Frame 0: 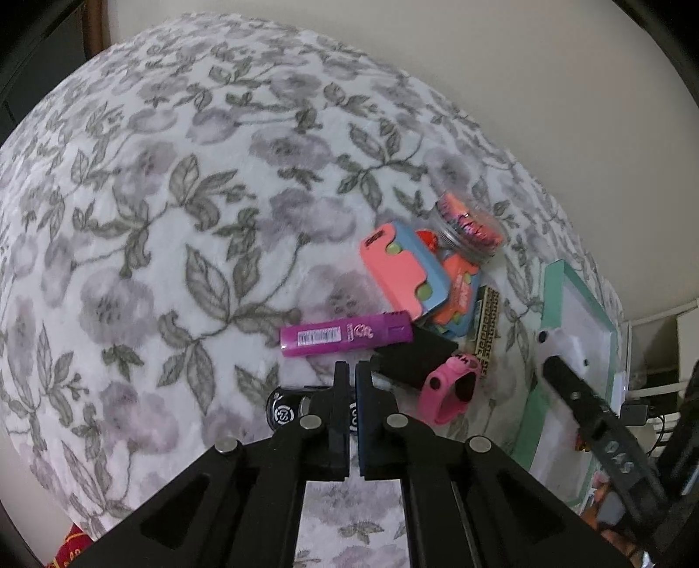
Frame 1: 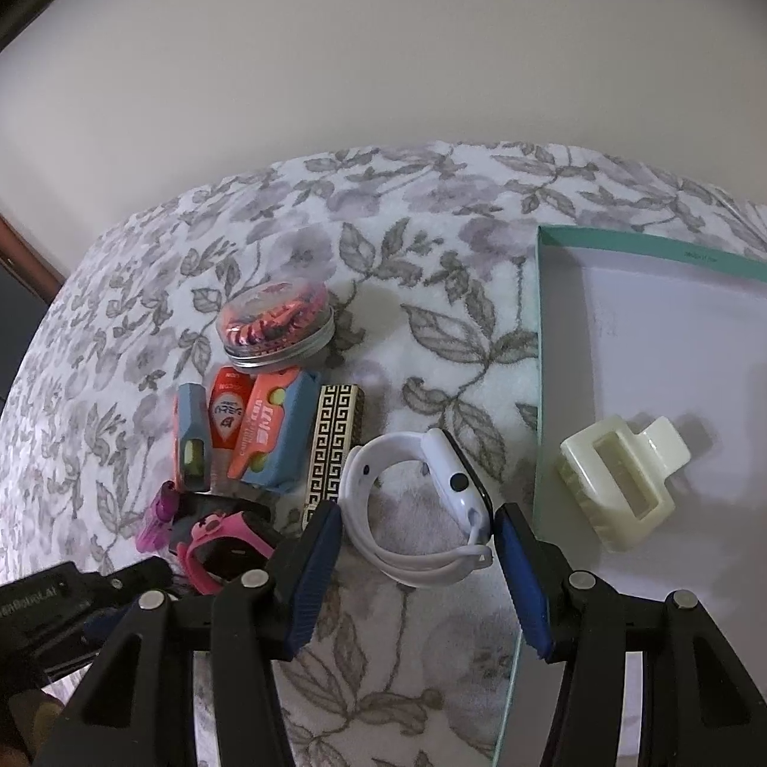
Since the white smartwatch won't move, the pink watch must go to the right in the image to meet it.
